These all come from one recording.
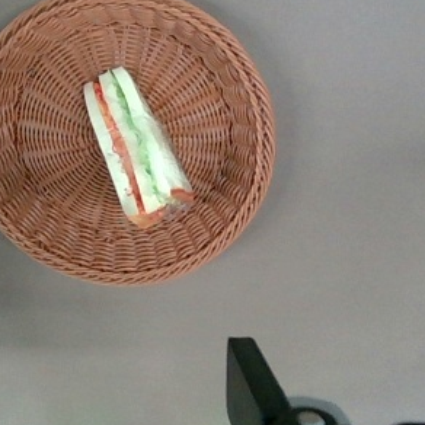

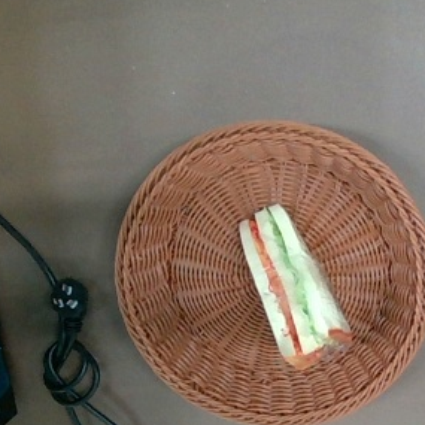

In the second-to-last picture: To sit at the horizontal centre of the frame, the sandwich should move right.
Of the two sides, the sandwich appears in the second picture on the right.
